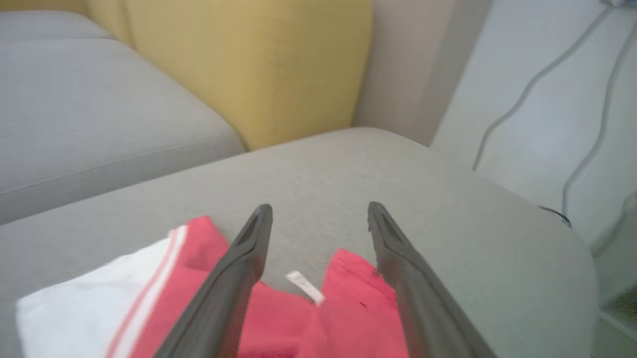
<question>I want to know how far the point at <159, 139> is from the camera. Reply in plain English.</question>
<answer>Around 45.1 centimeters.</answer>
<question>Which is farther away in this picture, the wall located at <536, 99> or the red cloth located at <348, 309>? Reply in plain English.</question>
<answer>I think the wall.</answer>
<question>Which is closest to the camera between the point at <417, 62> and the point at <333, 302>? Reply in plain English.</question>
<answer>Looks like the point at <333, 302>.</answer>
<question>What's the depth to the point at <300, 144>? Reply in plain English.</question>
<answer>Its depth is about 46.5 centimeters.</answer>
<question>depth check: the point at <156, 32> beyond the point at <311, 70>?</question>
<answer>yes</answer>
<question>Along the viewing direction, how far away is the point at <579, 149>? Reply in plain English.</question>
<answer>Roughly 60.9 centimeters from the viewpoint.</answer>
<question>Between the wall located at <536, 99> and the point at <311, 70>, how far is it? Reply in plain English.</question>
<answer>It's about 63.4 centimeters.</answer>
